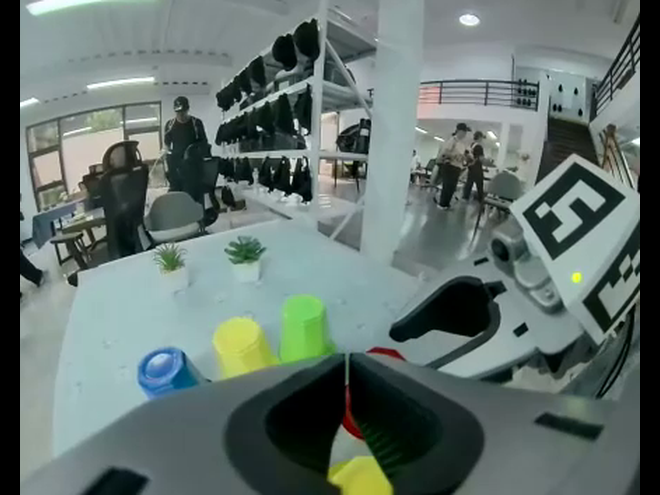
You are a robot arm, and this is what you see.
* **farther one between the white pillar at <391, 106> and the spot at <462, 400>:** The white pillar at <391, 106>.
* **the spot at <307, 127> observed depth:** 110.8cm.
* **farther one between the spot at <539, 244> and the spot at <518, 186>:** The spot at <518, 186>.
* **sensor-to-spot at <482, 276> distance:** 14.3cm.
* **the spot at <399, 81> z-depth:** 109.4cm.
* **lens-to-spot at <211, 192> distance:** 203.7cm.
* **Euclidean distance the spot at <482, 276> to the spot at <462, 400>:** 11.7cm.
